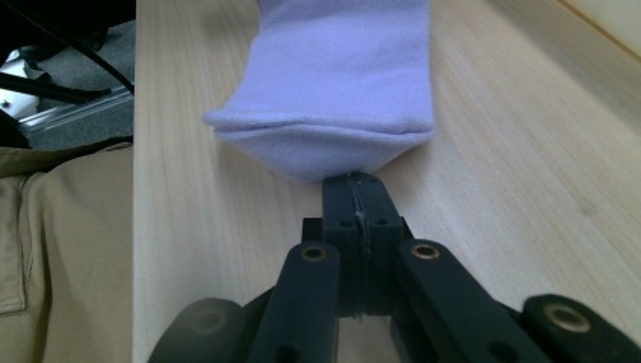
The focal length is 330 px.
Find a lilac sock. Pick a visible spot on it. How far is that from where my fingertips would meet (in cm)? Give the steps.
Where the fingertips would meet: pixel (345, 206), depth ≈ 11.2 cm
Lilac sock: pixel (333, 136), depth ≈ 9.6 cm
Ahead = object depth - fingertip depth = 9.6 - 11.2 = -1.6 cm
Right of the fingertips ≈ -0.5 cm
Down from the fingertips ≈ -2.2 cm
Distance = √(ahead² + right² + down²) = √((-1.6)² + (-0.5)² + (-2.2)²) = 2.8 cm
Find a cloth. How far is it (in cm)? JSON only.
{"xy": [65, 201], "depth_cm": 23.8}
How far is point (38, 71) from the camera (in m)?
1.315
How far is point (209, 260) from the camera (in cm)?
11.8
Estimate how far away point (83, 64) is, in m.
1.295
